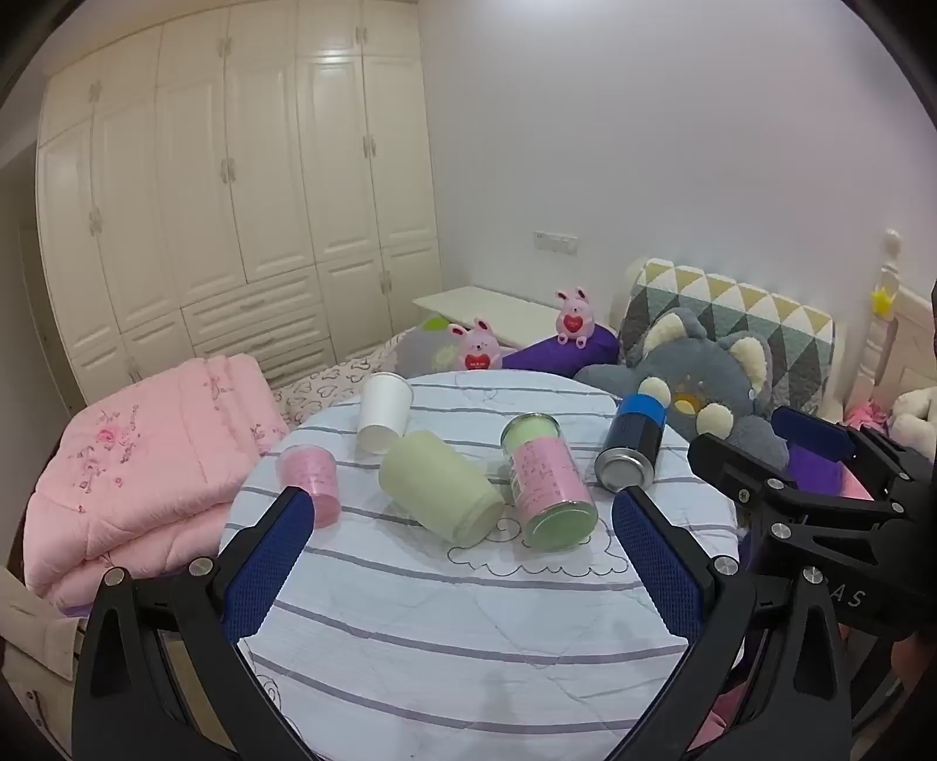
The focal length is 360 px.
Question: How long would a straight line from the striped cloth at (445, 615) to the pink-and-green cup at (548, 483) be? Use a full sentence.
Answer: Taking depth into account, the striped cloth at (445, 615) and the pink-and-green cup at (548, 483) are 138 mm apart.

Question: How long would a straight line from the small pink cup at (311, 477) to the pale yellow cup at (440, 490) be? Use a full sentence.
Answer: Taking depth into account, the small pink cup at (311, 477) and the pale yellow cup at (440, 490) are 131 mm apart.

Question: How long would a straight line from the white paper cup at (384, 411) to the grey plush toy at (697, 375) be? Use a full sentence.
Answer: Taking depth into account, the white paper cup at (384, 411) and the grey plush toy at (697, 375) are 740 mm apart.

